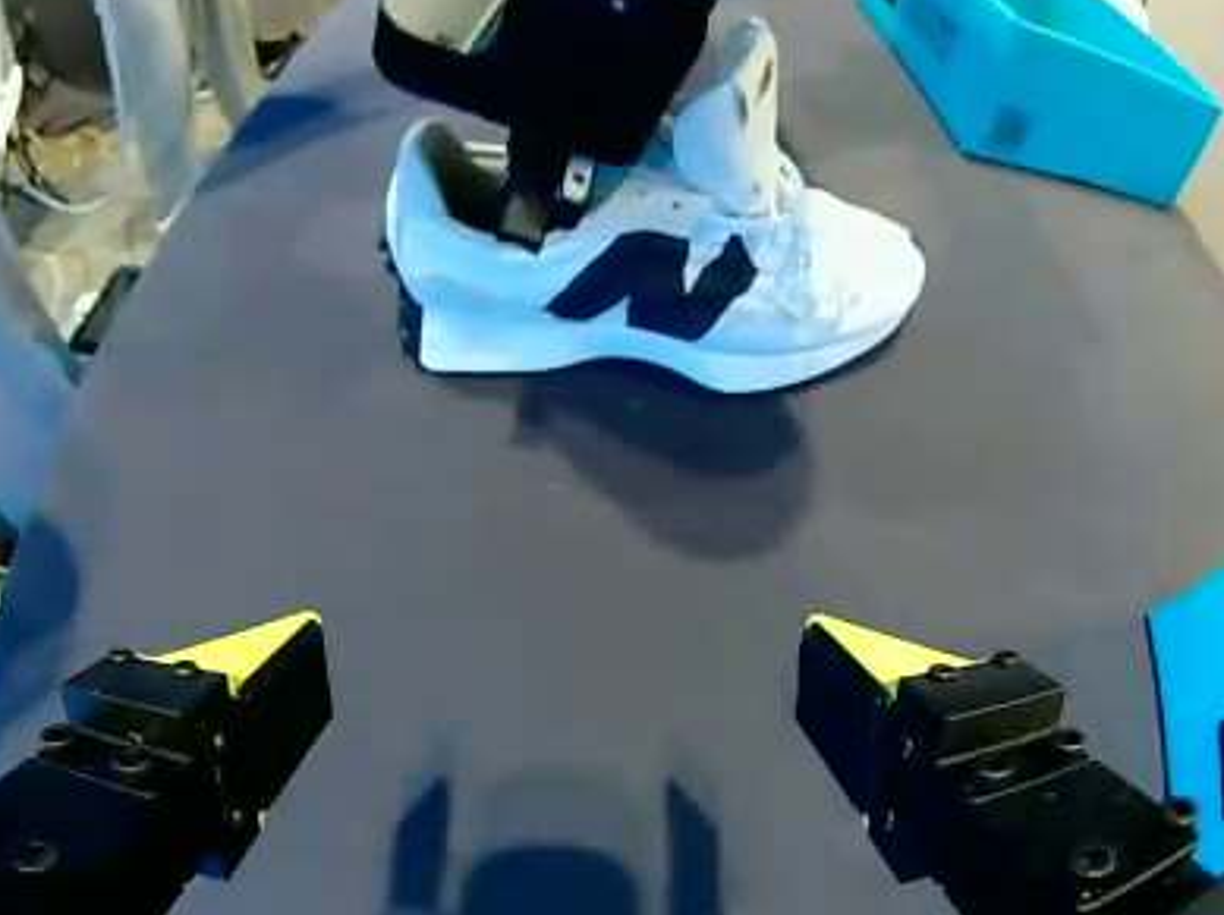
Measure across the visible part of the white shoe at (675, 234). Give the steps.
Actual span ~ 22.0 cm
Edges: (411, 319), (819, 188)
Apparent span = sqrt((819 - 411)**2 + (319 - 188)**2) = 429 px
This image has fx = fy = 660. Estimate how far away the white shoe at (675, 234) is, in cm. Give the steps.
Distance = focal length * actual span / apparent span = 660 * 22.0 / 429 = 33.8 cm
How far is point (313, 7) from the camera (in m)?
2.00
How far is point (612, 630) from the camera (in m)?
0.27
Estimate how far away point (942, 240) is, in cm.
41.3
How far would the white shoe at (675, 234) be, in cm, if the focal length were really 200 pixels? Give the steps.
Distance = focal length * actual span / apparent span = 200 * 22.0 / 429 = 10.3 cm
